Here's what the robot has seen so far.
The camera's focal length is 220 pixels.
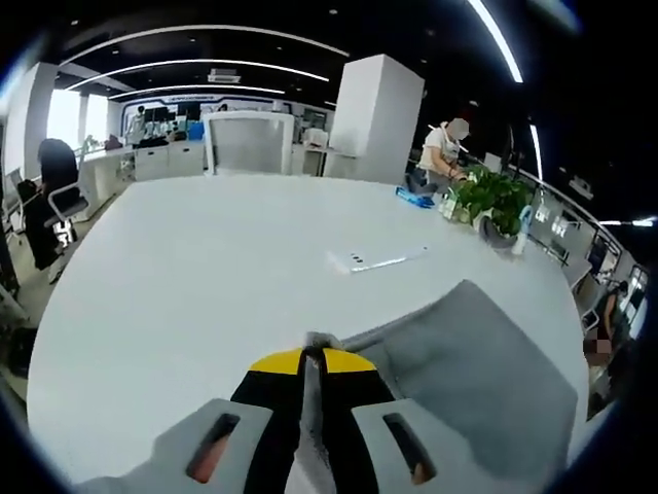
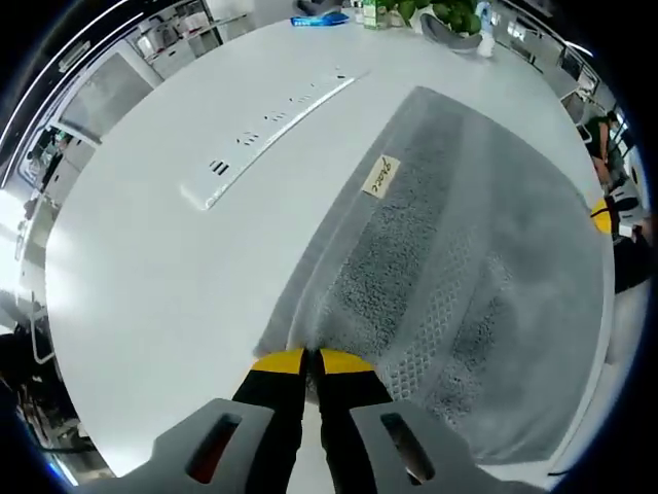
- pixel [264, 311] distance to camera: 13.5cm.
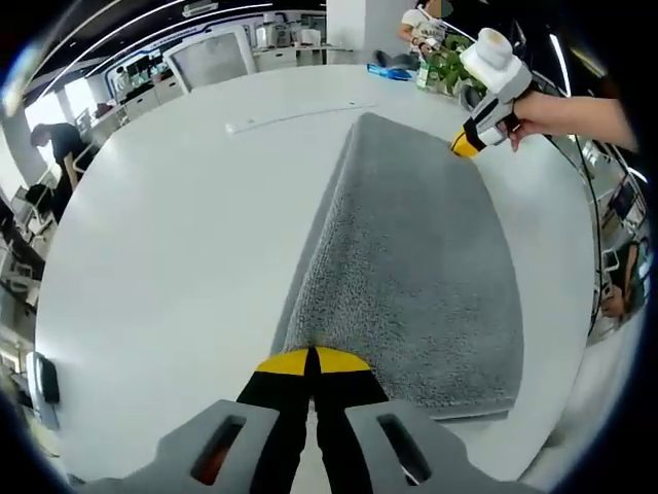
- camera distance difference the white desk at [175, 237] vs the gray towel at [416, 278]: 3.5cm.
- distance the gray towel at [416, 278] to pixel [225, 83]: 84.0cm.
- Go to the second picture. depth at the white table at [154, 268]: 15.6cm.
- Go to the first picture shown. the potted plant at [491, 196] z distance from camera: 60.3cm.
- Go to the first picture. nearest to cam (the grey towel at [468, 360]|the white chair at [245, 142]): The grey towel.
